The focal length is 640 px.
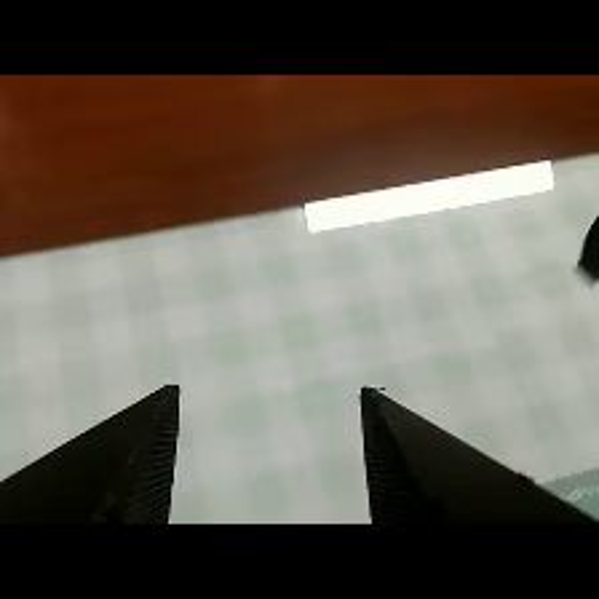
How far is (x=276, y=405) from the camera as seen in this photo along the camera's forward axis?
2.176 feet

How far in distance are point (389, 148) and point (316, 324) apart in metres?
0.232

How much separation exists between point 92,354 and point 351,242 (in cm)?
31.6

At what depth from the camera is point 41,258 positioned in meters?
0.714

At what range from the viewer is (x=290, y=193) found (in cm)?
76.8

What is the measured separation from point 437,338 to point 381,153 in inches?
9.04

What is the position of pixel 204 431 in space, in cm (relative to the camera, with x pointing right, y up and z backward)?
(-7.5, -12.3, -64.7)

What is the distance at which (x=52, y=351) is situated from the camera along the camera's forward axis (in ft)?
2.190

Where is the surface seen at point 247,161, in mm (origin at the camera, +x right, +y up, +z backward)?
(-36, 168, -729)

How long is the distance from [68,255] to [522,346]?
1.688 ft

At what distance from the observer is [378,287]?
72.5 centimetres

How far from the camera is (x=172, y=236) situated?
73.8cm

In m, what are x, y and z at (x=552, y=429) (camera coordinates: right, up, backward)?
(0.286, -0.125, -0.673)

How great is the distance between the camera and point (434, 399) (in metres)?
0.677

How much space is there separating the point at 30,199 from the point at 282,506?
426 mm

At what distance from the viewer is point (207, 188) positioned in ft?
2.453

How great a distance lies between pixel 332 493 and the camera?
24.90 inches

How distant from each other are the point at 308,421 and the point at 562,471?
0.867 ft
